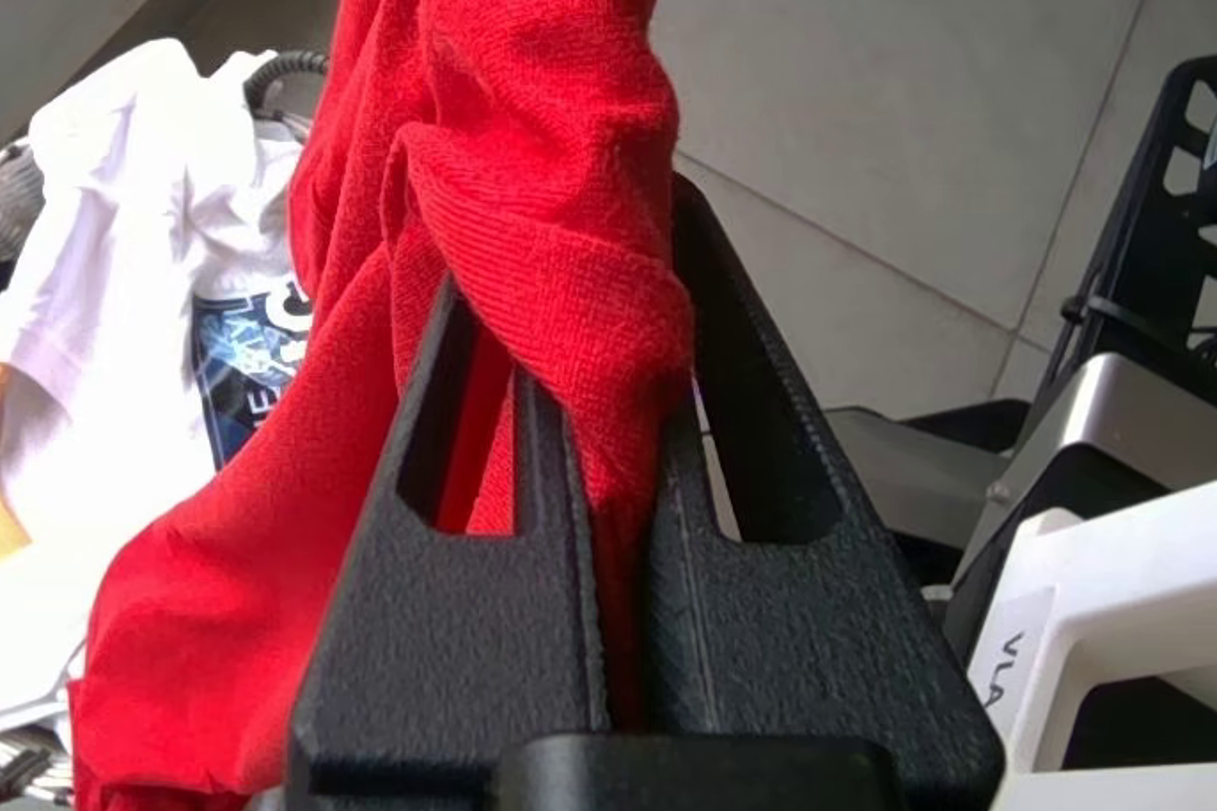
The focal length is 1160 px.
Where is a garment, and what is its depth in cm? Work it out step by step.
Pixel: (144, 327)
Edge pixels: (4, 729), (223, 66)
Size in the image = √((223 - 4)² + (729 - 66)²) = 698 px
Physical size ≈ 37.4 cm
Depth = focal length × physical size / size in the image = 1160 × 37.4 / 698 = 62.2 cm
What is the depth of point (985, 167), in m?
1.186
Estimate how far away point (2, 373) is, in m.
0.620
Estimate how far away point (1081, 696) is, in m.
0.467
